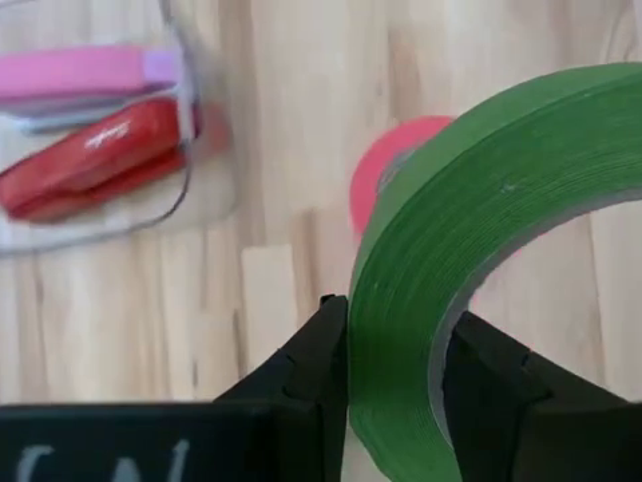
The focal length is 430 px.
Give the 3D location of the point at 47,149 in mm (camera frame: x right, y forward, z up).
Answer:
(-200, 332, 67)

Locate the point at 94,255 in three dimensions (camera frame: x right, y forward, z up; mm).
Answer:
(-193, 385, -12)

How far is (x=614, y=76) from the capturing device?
69 mm

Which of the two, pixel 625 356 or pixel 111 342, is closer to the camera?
pixel 625 356

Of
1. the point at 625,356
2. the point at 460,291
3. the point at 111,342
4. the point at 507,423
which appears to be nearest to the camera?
the point at 507,423

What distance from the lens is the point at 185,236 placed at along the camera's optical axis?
37.1 centimetres

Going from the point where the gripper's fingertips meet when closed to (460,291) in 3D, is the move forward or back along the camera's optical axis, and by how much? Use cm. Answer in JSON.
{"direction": "back", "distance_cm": 2.4}

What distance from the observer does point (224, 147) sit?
0.366m

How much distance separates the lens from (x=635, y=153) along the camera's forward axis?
7.1 cm

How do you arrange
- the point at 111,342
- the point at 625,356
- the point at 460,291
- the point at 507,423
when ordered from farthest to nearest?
the point at 111,342 → the point at 625,356 → the point at 460,291 → the point at 507,423

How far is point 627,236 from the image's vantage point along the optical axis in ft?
1.014

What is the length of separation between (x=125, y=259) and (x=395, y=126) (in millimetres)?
252

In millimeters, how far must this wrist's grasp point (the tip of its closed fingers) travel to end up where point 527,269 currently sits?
255

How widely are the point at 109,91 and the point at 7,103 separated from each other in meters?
0.076

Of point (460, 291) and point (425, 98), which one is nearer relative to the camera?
point (460, 291)

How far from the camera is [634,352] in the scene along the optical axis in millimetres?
306

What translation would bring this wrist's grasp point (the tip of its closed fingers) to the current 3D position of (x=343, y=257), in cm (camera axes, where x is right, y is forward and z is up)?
(0.0, 23.8, 0.7)

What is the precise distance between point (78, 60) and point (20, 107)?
6.1 centimetres

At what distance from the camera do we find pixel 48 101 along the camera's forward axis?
326 mm

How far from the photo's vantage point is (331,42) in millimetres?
353

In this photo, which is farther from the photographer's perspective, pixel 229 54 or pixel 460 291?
pixel 229 54

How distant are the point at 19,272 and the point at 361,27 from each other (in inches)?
14.18

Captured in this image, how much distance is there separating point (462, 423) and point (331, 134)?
29.6 centimetres

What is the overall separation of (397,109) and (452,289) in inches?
11.20

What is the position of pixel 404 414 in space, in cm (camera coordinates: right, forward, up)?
(1.9, 9.5, -3.9)

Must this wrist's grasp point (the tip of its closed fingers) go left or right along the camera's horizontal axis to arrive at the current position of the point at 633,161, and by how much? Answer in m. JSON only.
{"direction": "right", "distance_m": 0.036}

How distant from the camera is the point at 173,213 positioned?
14.67 inches
